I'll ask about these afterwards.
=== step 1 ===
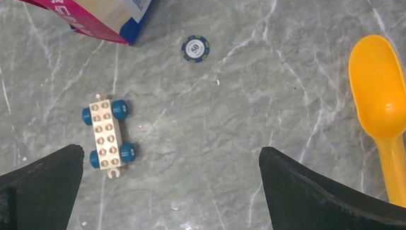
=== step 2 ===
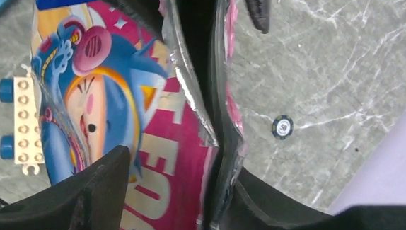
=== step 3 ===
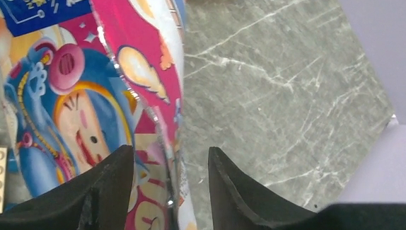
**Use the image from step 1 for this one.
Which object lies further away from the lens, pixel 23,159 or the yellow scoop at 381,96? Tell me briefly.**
Pixel 23,159 is further away.

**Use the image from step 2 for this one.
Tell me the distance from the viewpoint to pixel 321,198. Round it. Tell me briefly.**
About 56 centimeters from the camera.

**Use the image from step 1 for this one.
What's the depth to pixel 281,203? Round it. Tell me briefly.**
About 12 centimeters.

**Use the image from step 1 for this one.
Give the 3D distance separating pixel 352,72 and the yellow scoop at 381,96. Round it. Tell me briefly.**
Close to 4 centimeters.

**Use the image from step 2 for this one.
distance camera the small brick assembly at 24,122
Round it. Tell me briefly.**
32 centimeters or so.

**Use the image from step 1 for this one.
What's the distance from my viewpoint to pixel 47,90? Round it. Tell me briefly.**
Close to 47 centimeters.

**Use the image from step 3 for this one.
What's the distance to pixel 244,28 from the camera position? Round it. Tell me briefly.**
Depth: 49 centimeters.

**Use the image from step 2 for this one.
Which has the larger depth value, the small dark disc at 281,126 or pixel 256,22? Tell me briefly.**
The small dark disc at 281,126.

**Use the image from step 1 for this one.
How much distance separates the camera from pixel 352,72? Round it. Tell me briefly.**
Somewhere near 39 centimeters.

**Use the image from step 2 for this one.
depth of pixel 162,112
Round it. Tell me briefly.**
Around 14 centimeters.

